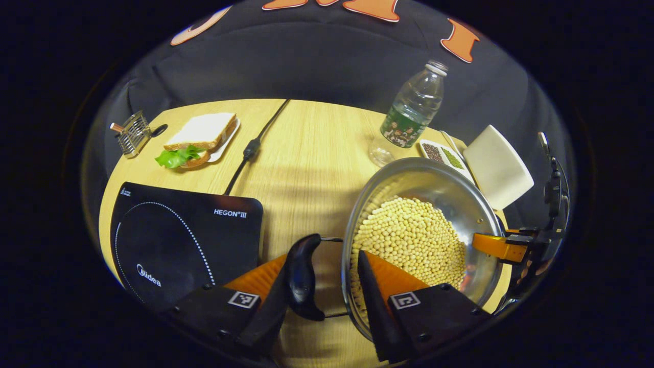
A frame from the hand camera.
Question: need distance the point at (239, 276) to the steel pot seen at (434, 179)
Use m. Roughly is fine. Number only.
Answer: 0.25

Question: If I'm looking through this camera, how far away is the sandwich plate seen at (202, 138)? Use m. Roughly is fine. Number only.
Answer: 0.18

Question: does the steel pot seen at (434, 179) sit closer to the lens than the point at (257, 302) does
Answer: nope

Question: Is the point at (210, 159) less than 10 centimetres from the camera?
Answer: nope

